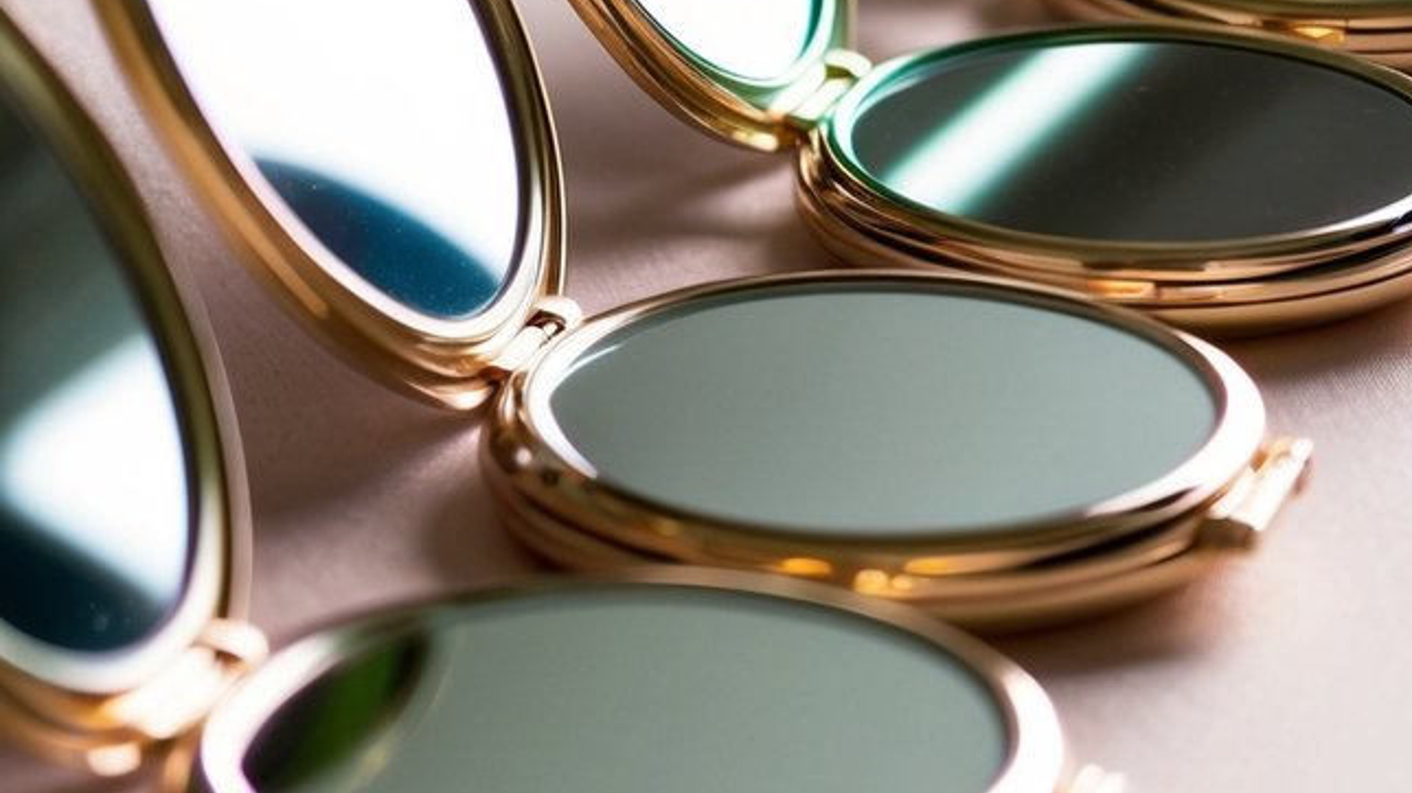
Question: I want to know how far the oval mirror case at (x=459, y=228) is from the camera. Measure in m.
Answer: 0.437

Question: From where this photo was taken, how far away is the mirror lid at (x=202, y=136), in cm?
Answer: 40.9

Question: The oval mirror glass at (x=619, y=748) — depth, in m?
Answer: 0.379

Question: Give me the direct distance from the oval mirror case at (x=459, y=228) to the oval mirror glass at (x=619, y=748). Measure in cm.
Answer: 6.9

